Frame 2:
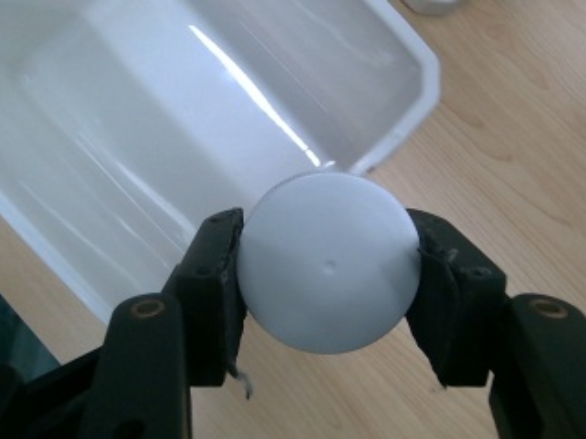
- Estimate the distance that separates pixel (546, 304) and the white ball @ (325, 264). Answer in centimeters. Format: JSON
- {"value_cm": 4.1}
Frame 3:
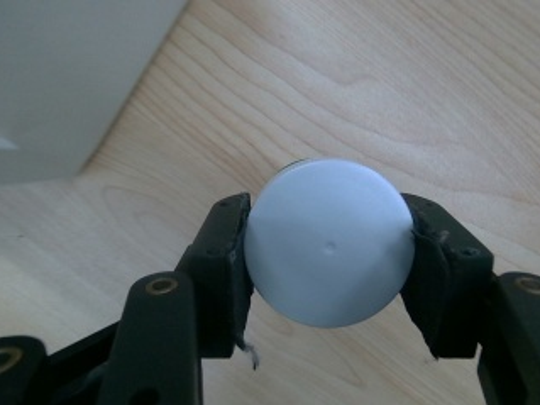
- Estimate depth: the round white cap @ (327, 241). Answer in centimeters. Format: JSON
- {"value_cm": 8.4}
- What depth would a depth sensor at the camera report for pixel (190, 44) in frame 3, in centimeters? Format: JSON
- {"value_cm": 18.4}
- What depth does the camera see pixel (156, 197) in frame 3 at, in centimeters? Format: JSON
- {"value_cm": 19.3}
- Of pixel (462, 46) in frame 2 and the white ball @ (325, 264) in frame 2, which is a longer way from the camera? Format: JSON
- {"value": "pixel (462, 46) in frame 2"}
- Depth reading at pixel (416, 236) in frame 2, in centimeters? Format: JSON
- {"value_cm": 8.7}
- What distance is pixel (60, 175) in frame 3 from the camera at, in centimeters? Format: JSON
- {"value_cm": 17.9}
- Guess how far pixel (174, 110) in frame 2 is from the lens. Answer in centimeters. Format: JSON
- {"value_cm": 28.9}
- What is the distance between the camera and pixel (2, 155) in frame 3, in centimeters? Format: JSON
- {"value_cm": 13.5}
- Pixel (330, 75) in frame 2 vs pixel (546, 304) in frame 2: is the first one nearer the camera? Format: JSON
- {"value": false}
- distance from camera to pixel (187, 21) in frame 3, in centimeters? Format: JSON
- {"value_cm": 18.3}
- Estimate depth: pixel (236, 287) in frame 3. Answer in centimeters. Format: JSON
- {"value_cm": 7.7}
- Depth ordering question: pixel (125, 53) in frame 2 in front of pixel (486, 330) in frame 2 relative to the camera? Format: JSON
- {"value": false}
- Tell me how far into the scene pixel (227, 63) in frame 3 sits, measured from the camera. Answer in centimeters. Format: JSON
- {"value_cm": 18.4}
